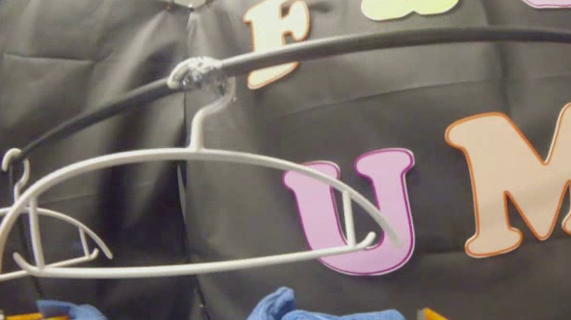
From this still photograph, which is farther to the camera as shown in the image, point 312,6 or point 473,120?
point 312,6

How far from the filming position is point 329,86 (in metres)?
0.663

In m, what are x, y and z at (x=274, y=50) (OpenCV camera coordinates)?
(-0.015, -0.099, 0.238)

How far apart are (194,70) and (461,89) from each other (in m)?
0.490

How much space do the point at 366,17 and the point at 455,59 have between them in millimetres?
255

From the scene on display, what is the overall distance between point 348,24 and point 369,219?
1.701 feet

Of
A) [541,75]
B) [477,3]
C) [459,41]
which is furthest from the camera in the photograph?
[477,3]

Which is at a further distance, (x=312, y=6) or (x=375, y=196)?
(x=312, y=6)

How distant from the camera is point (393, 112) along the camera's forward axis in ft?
1.885

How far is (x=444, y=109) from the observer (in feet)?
1.701

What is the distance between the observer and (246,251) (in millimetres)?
696

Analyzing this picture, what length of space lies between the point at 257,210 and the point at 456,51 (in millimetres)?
577

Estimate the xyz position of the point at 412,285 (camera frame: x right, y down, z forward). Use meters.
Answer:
(0.242, 0.294, 0.539)

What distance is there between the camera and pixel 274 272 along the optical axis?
0.669 m

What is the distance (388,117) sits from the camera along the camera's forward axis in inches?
22.81

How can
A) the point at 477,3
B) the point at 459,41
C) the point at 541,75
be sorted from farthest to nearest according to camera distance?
1. the point at 477,3
2. the point at 541,75
3. the point at 459,41

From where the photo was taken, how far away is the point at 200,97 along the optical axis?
747mm

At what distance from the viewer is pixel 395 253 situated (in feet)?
1.828

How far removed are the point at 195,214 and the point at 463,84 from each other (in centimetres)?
70.6

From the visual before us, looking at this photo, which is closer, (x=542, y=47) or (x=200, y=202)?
(x=542, y=47)

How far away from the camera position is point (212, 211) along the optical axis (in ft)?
2.432

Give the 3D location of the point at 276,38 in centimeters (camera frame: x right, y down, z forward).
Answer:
(-4.8, -35.5, 76.2)

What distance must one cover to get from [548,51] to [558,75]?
0.226ft
